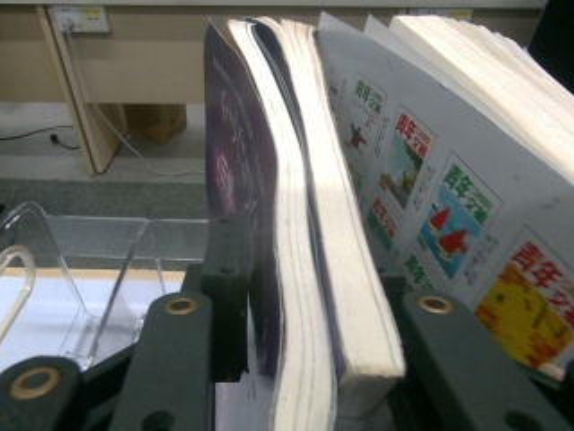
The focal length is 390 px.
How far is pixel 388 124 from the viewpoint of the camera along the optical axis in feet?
0.444

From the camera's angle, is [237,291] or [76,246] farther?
[76,246]

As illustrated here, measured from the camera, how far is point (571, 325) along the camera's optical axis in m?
0.075

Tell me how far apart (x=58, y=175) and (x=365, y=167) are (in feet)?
5.817

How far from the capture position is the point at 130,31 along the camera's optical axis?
1.280 meters

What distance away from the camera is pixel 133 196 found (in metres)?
1.527

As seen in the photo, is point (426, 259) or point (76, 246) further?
point (76, 246)

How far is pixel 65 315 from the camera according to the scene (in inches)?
13.84

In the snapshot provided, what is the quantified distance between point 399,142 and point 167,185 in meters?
1.572

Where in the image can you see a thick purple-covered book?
(302, 225)

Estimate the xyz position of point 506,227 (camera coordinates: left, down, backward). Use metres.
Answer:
(-0.044, 0.002, -0.082)

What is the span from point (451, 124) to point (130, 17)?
4.699 feet

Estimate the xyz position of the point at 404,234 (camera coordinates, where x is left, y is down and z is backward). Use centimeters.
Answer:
(-3.7, 0.6, -12.9)

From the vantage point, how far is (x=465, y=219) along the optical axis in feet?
0.306

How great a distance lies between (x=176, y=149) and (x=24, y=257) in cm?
165.2

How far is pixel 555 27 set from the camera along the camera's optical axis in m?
1.075

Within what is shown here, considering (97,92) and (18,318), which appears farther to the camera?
(97,92)

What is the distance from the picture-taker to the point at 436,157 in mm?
101

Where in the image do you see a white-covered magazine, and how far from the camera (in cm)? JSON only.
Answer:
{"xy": [454, 205], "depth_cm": 9.6}
